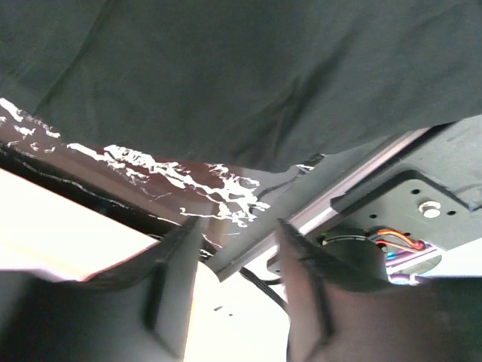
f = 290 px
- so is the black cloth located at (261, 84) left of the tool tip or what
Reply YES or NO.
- NO
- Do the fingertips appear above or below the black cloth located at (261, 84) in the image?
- Below.
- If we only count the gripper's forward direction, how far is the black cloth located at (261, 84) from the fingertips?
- 8.3 centimetres.
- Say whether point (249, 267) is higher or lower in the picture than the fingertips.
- Lower.
